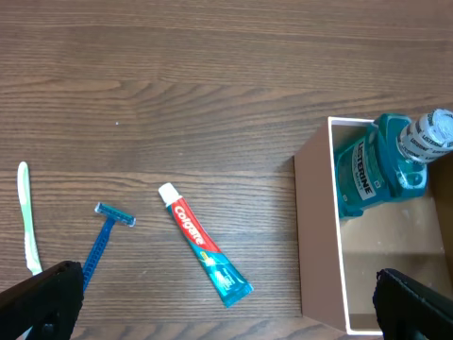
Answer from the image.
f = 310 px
Input: Which side of the red-and-teal toothpaste tube near (x=233, y=287) is the blue razor near (x=114, y=215) on, left or right?
Output: left
Input: Turn the image upside down: which of the bottle near (x=382, y=161) or the green-and-white toothbrush near (x=32, y=259) would now appear lower?
Output: the bottle
Input: Scanning the picture right to left like Arabic text, which would you reach first, the red-and-teal toothpaste tube near (x=233, y=287) or the green-and-white toothbrush near (x=32, y=259)?
Output: the red-and-teal toothpaste tube
Input: If the green-and-white toothbrush near (x=32, y=259) is tapped gently on its left side as the camera sees it, so it shifts a bit, are the bottle near (x=382, y=161) and the green-and-white toothbrush near (x=32, y=259) closer together or further apart afterwards?
Output: closer together
Input: With y pointing up, when moving the mouse from the blue razor near (x=114, y=215) to the bottle near (x=382, y=161), is the vertical offset negative or positive?
Output: positive
Input: Suppose the picture were reflected as in a mirror. Where would the gripper sit relative to the bottle near (x=382, y=161), right or left?
Output: right
